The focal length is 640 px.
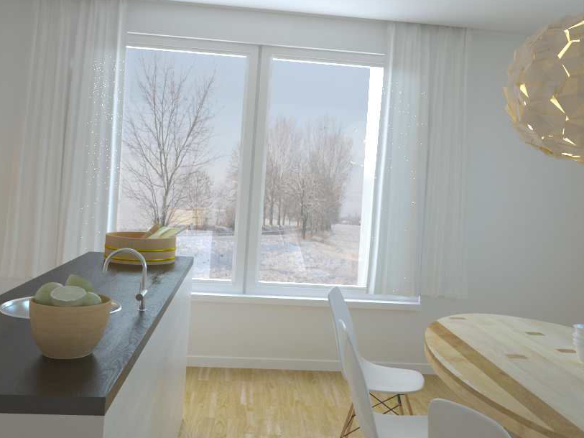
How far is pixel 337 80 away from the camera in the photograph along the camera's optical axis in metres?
4.92

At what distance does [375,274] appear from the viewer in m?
4.85

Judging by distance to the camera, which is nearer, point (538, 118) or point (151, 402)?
point (151, 402)

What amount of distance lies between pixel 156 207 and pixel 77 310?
3.30 meters

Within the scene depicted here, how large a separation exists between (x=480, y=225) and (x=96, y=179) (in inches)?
116

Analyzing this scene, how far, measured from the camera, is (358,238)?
16.4 feet

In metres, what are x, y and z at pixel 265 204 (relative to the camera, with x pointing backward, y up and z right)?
(-4.94, 0.11, -0.20)

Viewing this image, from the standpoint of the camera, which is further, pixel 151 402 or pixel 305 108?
pixel 305 108

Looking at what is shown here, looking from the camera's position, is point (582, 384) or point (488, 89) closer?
point (582, 384)

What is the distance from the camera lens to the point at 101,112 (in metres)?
4.63

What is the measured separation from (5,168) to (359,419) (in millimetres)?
3415

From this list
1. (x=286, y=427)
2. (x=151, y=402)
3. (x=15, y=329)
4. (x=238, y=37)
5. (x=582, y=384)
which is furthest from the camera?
(x=238, y=37)

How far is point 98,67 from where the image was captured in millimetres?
4607

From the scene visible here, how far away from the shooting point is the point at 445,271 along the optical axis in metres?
4.90

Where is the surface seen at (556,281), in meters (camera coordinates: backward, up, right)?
(-5.06, -0.49, 2.11)

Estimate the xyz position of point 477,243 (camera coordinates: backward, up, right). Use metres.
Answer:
(-4.99, -0.19, 1.46)

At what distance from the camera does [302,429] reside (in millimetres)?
3806

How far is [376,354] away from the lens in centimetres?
499

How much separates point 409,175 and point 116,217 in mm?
2215

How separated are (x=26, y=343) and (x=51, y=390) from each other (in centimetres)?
41

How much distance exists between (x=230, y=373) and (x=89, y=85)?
234 cm

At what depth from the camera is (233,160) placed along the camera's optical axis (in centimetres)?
490

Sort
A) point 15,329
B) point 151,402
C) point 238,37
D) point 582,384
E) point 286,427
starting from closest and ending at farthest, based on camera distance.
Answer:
point 15,329, point 151,402, point 582,384, point 286,427, point 238,37
